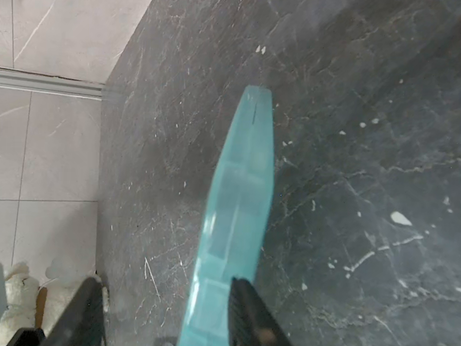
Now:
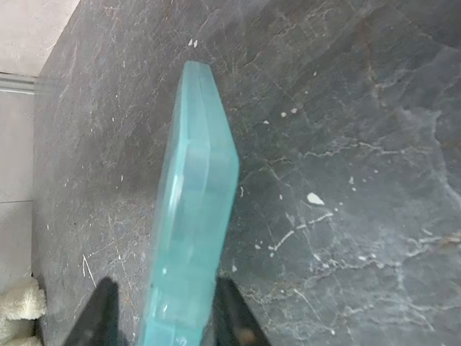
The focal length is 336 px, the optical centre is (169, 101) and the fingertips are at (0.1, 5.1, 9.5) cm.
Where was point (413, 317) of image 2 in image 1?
out of view
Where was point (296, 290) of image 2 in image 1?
[377, 317]
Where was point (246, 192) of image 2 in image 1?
[319, 206]
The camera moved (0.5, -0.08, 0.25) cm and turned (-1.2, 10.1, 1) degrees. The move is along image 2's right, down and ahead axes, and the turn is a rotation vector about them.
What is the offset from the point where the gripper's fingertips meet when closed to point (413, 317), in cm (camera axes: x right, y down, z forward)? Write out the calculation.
Match in image 1: out of view, so can't triangulate
Depth: about 13.8 cm
Right of the camera: about 10.1 cm
Down from the camera: about 8.3 cm
Offset = (right, down, depth) - fingertips = (10.1, 8.3, 13.8) - (0.1, 5.1, 9.5) = (10.0, 3.2, 4.3) cm
If I closed now, would that point be between the fingertips? no
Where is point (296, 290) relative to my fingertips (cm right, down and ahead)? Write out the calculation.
Match in image 1: (377, 317)
Lens distortion: small
With the camera's turn undone = (377, 317) rotated by (1.2, -10.1, -1) degrees = (304, 287)
Parallax in x = 304 - 296 = 8 px, too small to triangulate
Depth: about 18.3 cm
Right of the camera: about 7.0 cm
Down from the camera: about 9.6 cm
Offset = (right, down, depth) - fingertips = (7.0, 9.6, 18.3) - (0.1, 5.1, 9.5) = (6.9, 4.5, 8.8) cm
If I closed now, would that point be between the fingertips? no
